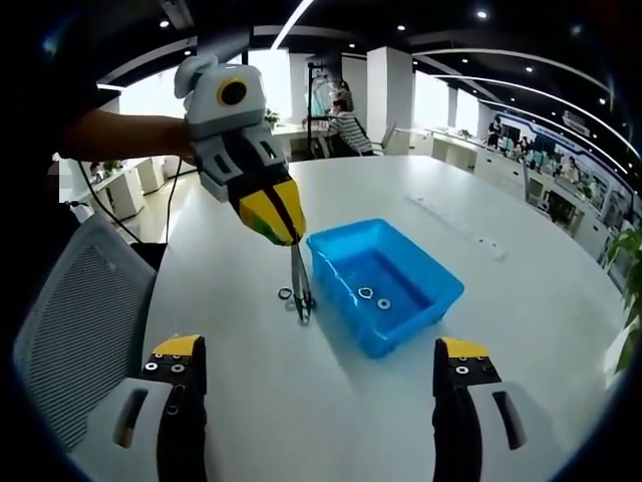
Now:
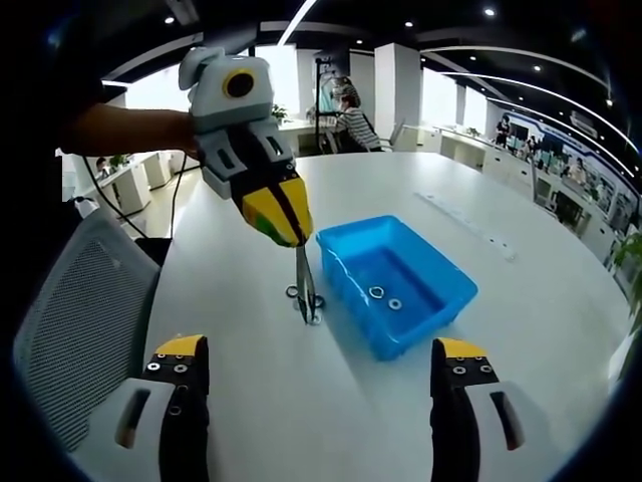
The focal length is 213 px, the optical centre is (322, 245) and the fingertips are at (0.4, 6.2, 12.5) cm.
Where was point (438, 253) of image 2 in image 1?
[426, 255]
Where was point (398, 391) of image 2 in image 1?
[388, 388]
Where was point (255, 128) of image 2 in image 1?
[248, 133]
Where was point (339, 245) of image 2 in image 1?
[329, 248]
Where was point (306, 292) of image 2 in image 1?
[301, 290]
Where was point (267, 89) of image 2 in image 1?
[259, 97]
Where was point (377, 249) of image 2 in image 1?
[366, 252]
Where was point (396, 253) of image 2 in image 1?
[386, 255]
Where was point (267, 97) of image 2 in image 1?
[259, 104]
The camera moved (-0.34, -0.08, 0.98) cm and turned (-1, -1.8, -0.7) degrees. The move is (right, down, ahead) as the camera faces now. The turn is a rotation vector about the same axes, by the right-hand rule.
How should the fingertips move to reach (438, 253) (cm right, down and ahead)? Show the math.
Match in image 1: (426, 255)
Lens distortion: too large to triangulate
Depth ≈ 22.3 cm
Right of the camera ≈ 13.7 cm
Down from the camera ≈ 0.9 cm
Offset = (right, down, depth) - fingertips = (13.7, 0.9, 22.3) - (0.4, 6.2, 12.5) = (13.3, -5.3, 9.8) cm
Between the fingers? no
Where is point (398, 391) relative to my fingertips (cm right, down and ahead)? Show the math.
Match in image 1: (388, 388)
Lens distortion: too large to triangulate
Depth ≈ 14.9 cm
Right of the camera ≈ 6.8 cm
Down from the camera ≈ 13.1 cm
Offset = (right, down, depth) - fingertips = (6.8, 13.1, 14.9) - (0.4, 6.2, 12.5) = (6.4, 6.9, 2.4) cm
Between the fingers? no
